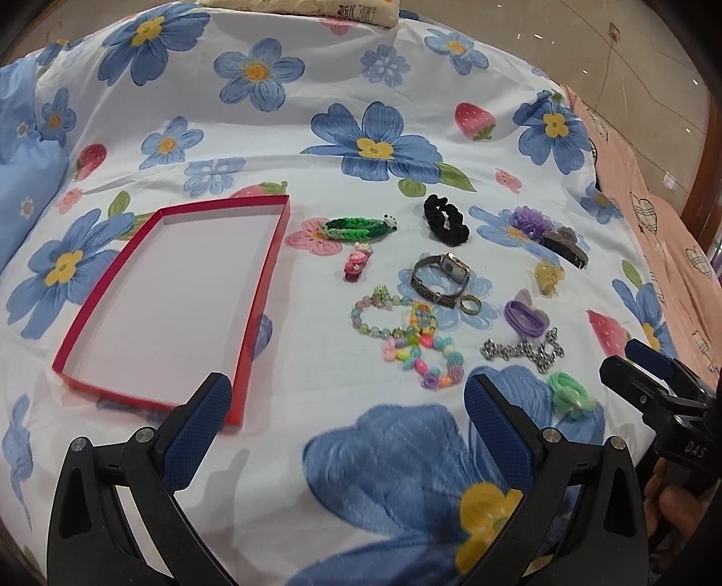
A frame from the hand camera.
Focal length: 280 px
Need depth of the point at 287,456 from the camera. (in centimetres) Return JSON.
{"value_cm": 14.6}
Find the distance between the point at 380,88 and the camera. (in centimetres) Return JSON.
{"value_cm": 47.6}
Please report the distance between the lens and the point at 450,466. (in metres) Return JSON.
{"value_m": 0.143}
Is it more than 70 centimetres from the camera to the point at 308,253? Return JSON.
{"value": false}
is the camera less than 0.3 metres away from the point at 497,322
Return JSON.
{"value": true}
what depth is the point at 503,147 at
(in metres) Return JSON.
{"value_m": 0.543}
